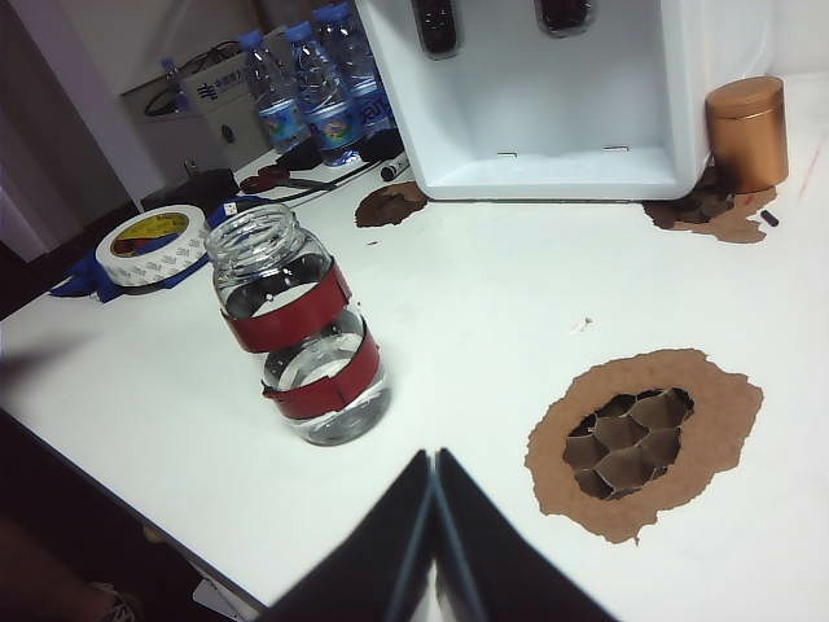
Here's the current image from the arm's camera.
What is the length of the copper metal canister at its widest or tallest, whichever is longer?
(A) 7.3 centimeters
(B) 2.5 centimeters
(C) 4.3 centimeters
A
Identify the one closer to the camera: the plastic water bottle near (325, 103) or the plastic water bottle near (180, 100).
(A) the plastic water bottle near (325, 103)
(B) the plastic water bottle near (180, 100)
A
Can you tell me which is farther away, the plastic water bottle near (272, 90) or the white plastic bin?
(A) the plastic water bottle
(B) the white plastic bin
A
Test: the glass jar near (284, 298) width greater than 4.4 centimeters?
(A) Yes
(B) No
A
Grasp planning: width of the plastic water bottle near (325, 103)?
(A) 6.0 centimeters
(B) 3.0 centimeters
A
